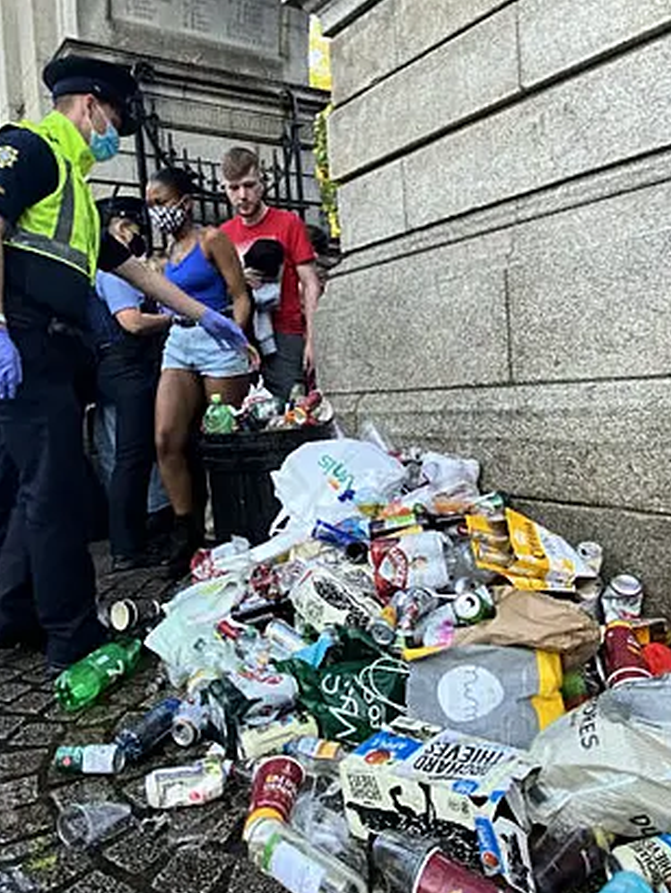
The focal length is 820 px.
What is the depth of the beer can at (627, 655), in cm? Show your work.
Opposite edges: (622, 623), (622, 682)
Physical size: about 17.3 cm
Apparent size = 682 - 623 = 59 px
Distance = focal length * physical size / apparent size = 820 * 17.3 / 59 = 240.4 cm
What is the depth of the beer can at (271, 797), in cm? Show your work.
Opposite edges: (258, 763), (248, 838)
Physical size: about 18.9 cm
Apparent size = sqrt((258 - 248)^2 + (838 - 763)^2) = 76 px
Distance = focal length * physical size / apparent size = 820 * 18.9 / 76 = 203.9 cm
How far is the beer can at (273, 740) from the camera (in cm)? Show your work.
Opposite edges: (238, 748), (316, 723)
Physical size: about 23.0 cm
Apparent size = sqrt((316 - 238)^2 + (748 - 723)^2) = 82 px
Distance = focal length * physical size / apparent size = 820 * 23.0 / 82 = 230.0 cm
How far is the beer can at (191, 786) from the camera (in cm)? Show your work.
Opposite edges: (143, 796), (228, 775)
Physical size: about 22.9 cm
Apparent size = sqrt((228 - 143)^2 + (796 - 775)^2) = 88 px
Distance = focal length * physical size / apparent size = 820 * 22.9 / 88 = 213.4 cm
